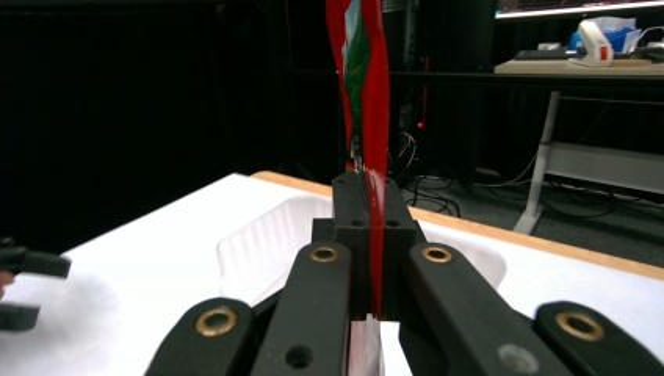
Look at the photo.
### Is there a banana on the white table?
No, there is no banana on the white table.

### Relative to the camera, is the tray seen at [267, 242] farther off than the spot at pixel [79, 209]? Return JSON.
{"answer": false}

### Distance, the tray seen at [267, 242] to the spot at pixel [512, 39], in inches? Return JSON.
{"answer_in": 66.8}

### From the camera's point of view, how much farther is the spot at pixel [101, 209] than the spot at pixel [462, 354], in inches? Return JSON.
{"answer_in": 42.0}

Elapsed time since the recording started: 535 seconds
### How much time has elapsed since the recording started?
535 seconds have elapsed since the recording started.

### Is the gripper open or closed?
The gripper is closed on something thin and red.

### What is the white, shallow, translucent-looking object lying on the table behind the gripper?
It is a white plastic tray.

